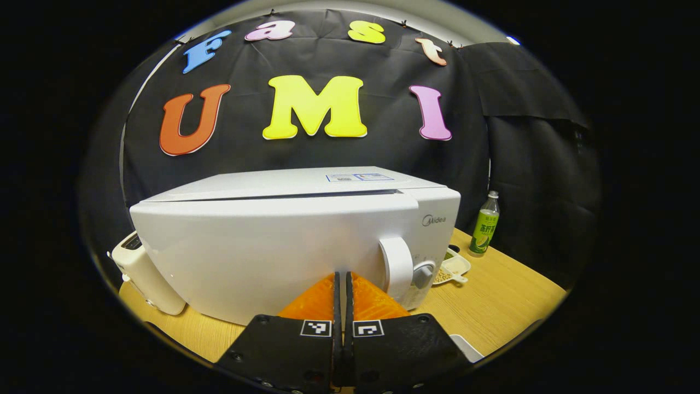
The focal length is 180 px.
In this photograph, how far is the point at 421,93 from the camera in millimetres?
554

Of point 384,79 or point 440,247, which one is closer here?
point 440,247

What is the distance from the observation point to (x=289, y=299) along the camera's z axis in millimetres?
141

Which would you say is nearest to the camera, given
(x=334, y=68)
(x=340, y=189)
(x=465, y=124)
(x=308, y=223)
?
(x=308, y=223)

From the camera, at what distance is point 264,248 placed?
11.9 cm

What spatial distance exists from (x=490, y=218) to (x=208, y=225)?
1.673ft

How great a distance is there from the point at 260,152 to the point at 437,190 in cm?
49.9

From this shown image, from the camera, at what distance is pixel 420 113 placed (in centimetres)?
57.8

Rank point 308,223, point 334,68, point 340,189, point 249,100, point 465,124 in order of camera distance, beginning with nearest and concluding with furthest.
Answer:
point 308,223 → point 340,189 → point 249,100 → point 334,68 → point 465,124

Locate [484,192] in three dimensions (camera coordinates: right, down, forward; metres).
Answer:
(0.687, -0.038, 0.685)

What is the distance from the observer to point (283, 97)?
0.450m

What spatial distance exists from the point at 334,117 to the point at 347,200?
0.499 metres

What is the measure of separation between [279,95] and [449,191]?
0.575 meters

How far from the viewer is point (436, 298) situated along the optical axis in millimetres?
250

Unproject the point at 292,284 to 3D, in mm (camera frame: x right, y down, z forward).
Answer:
(-51, 88, 135)

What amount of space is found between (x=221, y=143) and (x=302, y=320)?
0.574 meters

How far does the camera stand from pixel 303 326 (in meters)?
0.060

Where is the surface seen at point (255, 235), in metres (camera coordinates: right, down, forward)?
(-0.070, 0.031, 0.115)

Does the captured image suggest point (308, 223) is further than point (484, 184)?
No

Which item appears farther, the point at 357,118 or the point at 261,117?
the point at 357,118

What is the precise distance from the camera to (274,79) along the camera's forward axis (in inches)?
16.44

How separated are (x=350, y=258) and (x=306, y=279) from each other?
4.6 centimetres

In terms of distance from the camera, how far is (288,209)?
11.7 cm
